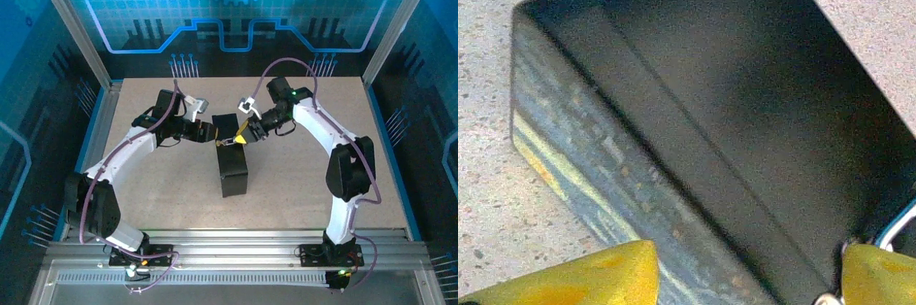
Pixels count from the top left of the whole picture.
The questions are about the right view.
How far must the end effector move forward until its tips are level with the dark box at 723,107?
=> Looks like 3.8 cm.
